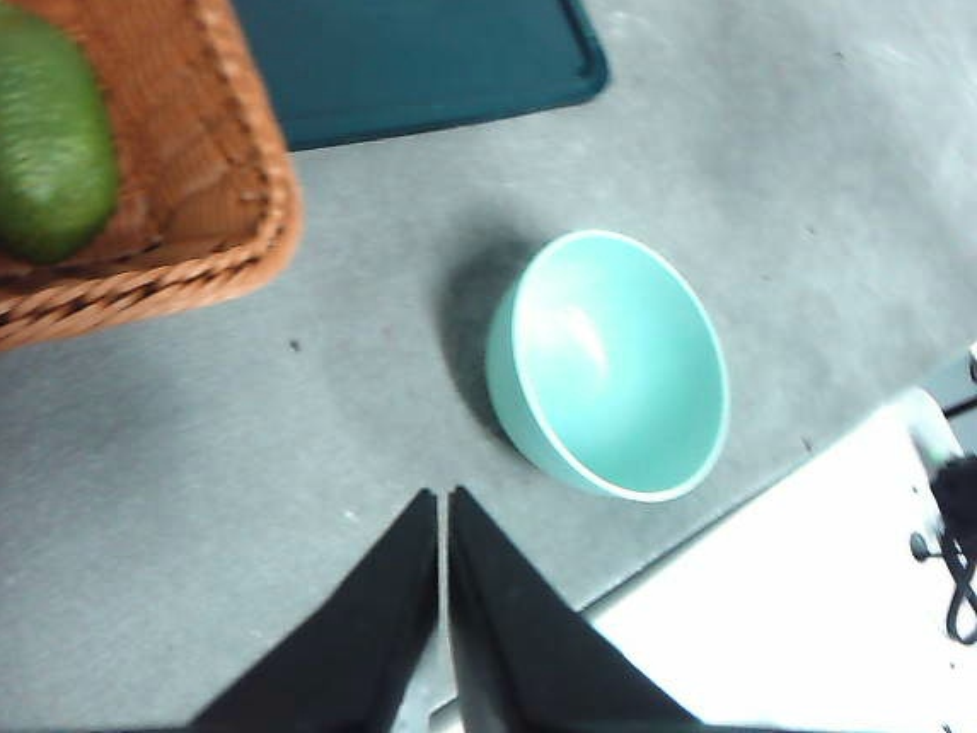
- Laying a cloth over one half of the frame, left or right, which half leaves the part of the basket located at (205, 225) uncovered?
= right
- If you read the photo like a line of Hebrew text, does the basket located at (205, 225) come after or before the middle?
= after
